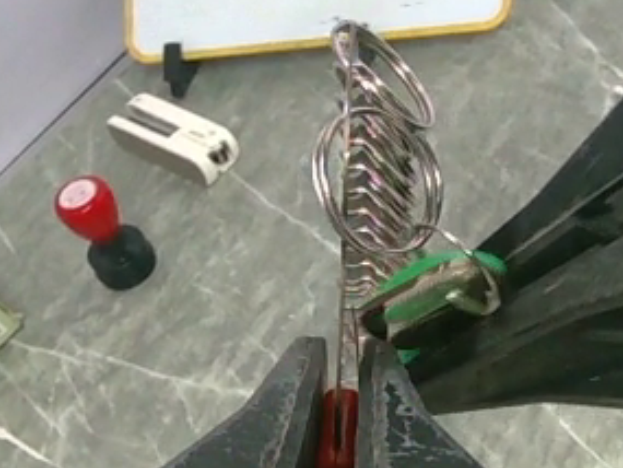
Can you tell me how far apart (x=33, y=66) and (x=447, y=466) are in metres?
0.683

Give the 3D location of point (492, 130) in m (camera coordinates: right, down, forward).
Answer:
(0.125, -0.071, 0.584)

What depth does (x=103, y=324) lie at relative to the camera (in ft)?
1.837

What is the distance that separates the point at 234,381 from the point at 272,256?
0.092m

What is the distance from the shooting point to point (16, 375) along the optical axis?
1.810 ft

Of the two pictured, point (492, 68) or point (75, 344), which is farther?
point (492, 68)

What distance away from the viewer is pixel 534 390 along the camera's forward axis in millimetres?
156

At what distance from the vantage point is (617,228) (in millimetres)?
132

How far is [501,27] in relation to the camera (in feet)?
2.131

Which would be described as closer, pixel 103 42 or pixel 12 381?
pixel 12 381

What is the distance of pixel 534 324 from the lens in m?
0.136

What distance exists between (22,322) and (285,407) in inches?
19.97

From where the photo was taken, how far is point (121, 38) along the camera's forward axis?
30.27 inches

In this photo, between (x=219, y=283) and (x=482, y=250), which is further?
(x=219, y=283)

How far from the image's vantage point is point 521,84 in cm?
60.6

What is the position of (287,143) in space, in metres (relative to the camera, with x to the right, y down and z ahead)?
(-0.016, -0.065, 0.626)

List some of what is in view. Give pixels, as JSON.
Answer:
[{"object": "red key", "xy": [335, 442]}, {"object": "keyring", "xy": [377, 151]}]

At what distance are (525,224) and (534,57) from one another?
510mm
